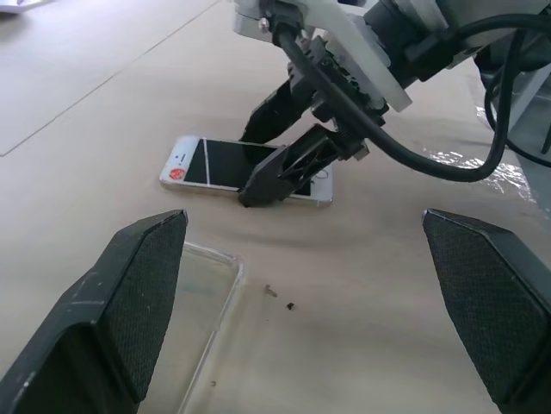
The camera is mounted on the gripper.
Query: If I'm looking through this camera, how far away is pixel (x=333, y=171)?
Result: 0.239 metres
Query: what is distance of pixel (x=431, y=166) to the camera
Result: 0.137 metres
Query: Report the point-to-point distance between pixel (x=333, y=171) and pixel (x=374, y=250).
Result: 0.070 metres
